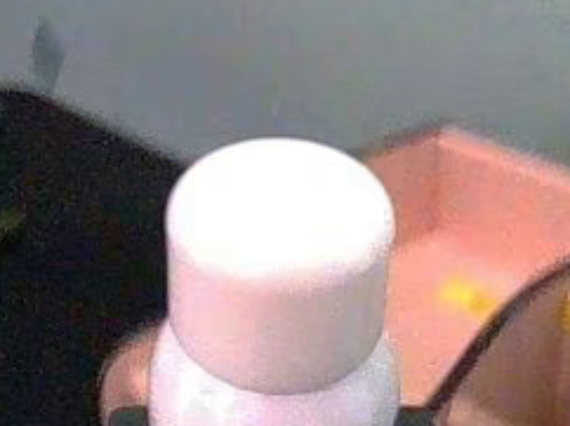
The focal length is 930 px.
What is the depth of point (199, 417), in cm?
13.3
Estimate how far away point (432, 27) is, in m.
0.52
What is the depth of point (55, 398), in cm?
48.4
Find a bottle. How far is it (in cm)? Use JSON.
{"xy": [272, 370], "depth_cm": 12.6}
